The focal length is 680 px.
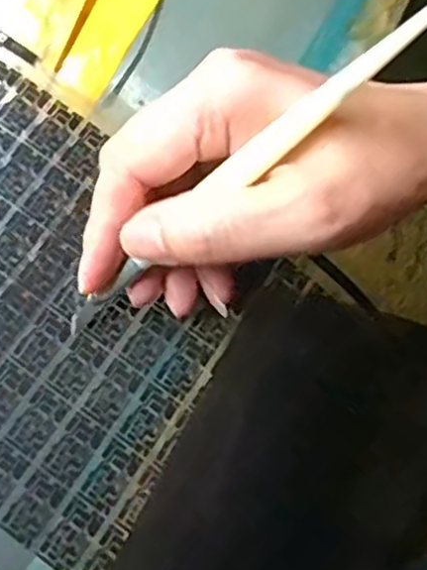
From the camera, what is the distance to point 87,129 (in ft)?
0.820

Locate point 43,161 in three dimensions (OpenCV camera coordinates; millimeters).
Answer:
(-64, -46, 245)

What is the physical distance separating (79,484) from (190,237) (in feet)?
0.312

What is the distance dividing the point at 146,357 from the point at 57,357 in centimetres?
3.1

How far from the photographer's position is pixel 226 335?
0.246 metres

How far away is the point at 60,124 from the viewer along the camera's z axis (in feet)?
0.814

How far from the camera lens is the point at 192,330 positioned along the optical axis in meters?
0.244

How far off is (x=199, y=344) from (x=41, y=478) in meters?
0.069

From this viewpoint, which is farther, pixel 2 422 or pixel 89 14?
pixel 89 14

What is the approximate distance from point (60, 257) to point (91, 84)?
2.73 inches

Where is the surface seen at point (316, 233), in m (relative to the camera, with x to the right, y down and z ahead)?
(0.028, -0.015, 0.189)

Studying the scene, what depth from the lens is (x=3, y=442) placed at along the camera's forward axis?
225 millimetres

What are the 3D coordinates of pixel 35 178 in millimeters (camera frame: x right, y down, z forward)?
(-66, -39, 243)

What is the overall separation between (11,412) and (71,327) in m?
0.035

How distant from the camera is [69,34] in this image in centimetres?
25.5

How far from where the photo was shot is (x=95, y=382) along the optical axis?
0.769 feet

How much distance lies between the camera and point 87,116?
0.250 meters

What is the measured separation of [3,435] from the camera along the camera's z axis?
22.5 centimetres

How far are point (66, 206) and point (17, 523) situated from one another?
0.354 feet
